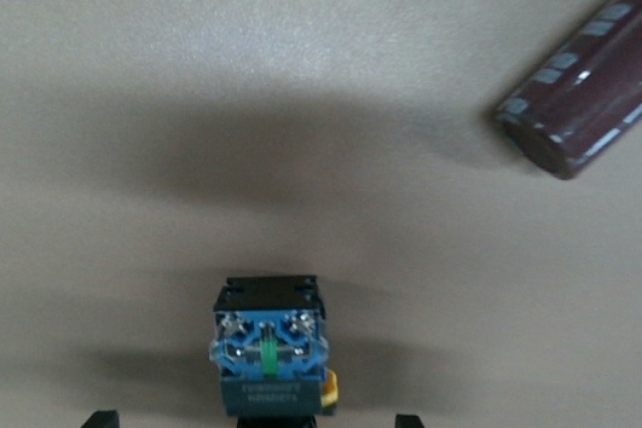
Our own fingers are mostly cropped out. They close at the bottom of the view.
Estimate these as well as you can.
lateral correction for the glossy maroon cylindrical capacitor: right
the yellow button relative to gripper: right 0.3 centimetres, up 1.3 centimetres and back 1.2 centimetres
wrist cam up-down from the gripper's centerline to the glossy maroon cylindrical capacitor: up 10.7 centimetres
